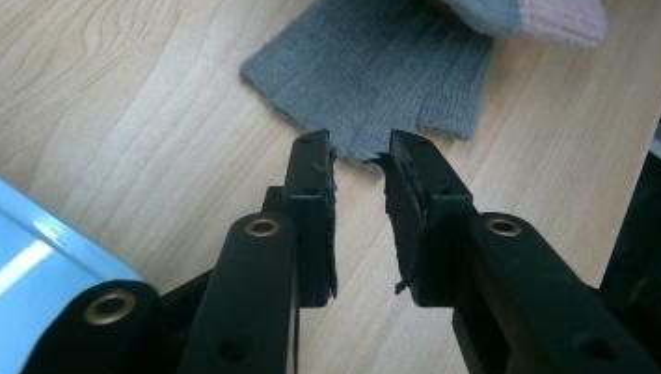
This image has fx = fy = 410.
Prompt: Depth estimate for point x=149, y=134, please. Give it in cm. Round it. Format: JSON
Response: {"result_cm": 19}

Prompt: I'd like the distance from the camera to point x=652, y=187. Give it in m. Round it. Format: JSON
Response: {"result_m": 0.25}

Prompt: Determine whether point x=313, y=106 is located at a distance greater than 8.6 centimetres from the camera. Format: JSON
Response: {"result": true}

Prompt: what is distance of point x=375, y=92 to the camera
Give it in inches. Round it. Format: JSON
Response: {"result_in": 8}

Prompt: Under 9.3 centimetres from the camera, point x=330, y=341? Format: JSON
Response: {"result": false}

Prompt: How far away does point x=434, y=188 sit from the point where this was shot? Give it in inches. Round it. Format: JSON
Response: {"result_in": 3}

